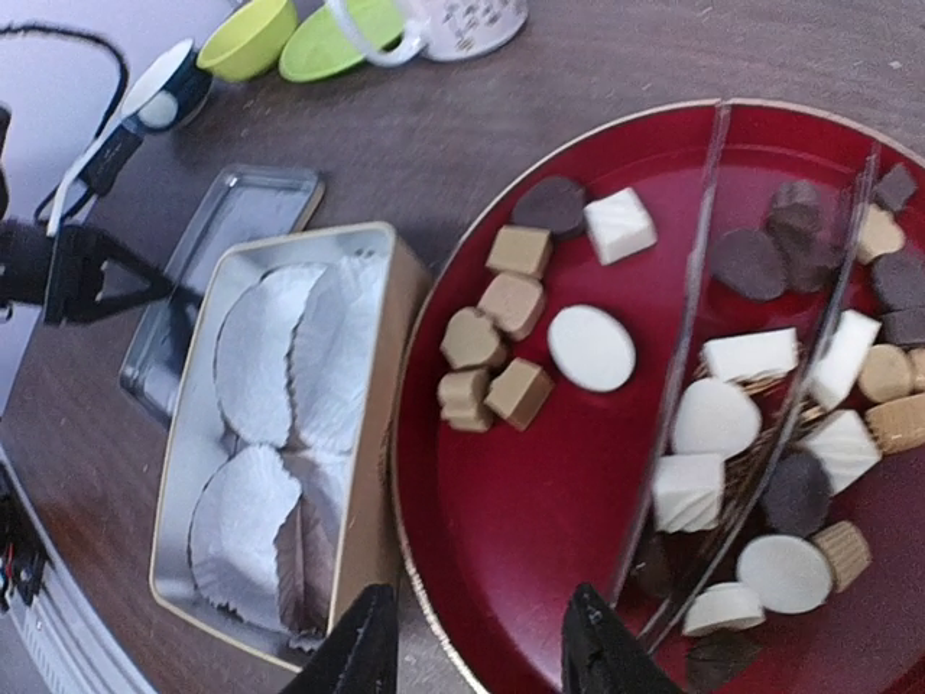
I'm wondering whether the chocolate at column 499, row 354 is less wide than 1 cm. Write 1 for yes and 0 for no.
0
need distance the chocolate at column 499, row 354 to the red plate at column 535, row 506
6.6 cm
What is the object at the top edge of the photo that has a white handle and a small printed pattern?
A mug
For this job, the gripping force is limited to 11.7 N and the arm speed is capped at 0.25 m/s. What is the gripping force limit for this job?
The gripping force is limited to 11.7 N.
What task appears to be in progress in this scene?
Sorting or packing chocolates
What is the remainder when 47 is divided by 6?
The remainder is 5, since 6 times 7 equals 42.
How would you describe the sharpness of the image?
The image is somewhat soft and grainy, with fine details slightly blurred.
